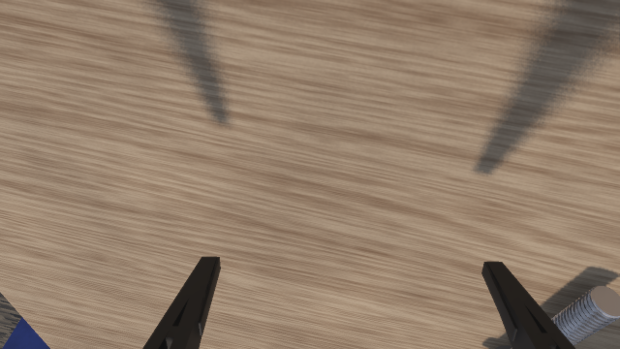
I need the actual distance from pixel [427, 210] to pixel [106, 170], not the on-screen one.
Roughly 5 inches

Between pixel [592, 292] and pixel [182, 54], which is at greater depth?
Pixel [592, 292]

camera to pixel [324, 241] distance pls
Roughly 7 inches

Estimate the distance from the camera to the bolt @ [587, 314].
Roughly 6 inches

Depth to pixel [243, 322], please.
Roughly 10 inches

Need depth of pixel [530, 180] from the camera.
Roughly 6 inches

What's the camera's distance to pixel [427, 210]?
Roughly 6 inches

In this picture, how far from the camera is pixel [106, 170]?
Roughly 7 inches

